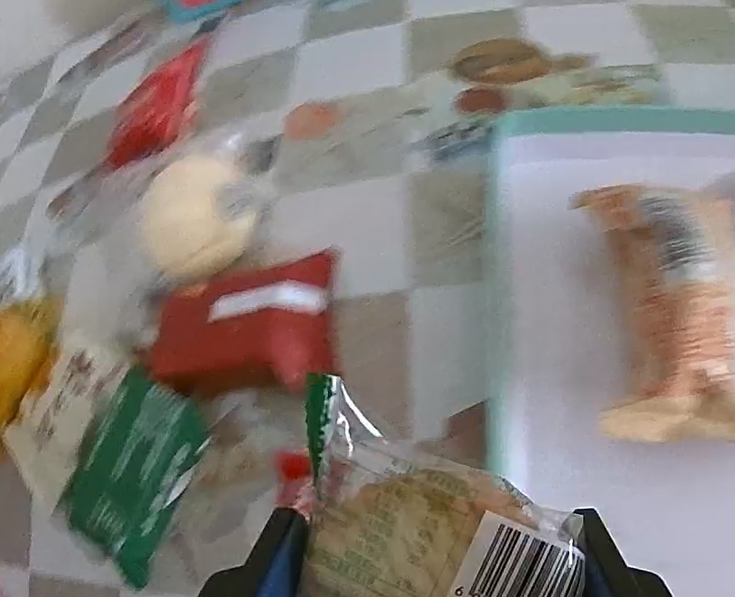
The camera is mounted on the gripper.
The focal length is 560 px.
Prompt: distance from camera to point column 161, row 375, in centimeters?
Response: 21.6

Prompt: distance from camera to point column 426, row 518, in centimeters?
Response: 9.5

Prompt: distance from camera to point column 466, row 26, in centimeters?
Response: 29.7

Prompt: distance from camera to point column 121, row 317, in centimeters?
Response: 27.1

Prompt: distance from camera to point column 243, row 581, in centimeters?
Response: 8.3

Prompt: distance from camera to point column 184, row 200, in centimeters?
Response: 23.9

